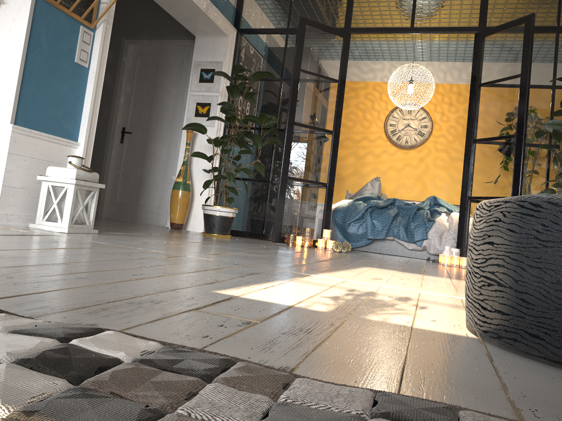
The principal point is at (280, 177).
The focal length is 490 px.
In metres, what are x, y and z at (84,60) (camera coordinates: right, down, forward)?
(-1.36, -0.81, 3.37)

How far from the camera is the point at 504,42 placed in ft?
14.9

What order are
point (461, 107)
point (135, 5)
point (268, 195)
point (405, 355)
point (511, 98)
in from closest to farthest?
1. point (405, 355)
2. point (511, 98)
3. point (268, 195)
4. point (135, 5)
5. point (461, 107)

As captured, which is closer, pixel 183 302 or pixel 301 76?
pixel 183 302

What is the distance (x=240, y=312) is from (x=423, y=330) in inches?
17.5

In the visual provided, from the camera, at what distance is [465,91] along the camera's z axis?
7377 mm

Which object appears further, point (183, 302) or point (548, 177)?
point (548, 177)

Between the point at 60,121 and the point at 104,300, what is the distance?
2489 mm

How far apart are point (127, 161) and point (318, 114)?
261 cm

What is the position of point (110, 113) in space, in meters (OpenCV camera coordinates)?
(-2.17, -0.81, 6.15)

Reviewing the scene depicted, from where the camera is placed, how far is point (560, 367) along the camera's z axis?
38.1 inches

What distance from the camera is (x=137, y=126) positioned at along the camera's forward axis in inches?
242

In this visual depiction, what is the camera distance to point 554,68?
460 cm

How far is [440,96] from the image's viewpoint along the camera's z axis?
294 inches

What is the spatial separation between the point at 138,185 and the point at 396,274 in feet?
13.5

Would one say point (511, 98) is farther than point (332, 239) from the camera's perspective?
No

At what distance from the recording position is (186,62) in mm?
6039

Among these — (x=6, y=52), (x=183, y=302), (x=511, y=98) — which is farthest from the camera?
(x=511, y=98)

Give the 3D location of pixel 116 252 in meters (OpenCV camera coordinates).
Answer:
(-0.72, 0.33, 2.11)

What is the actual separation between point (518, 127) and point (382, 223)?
1.70 m

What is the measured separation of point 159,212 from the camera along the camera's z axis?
5.89m

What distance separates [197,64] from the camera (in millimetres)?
5569

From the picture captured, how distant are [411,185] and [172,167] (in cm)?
366
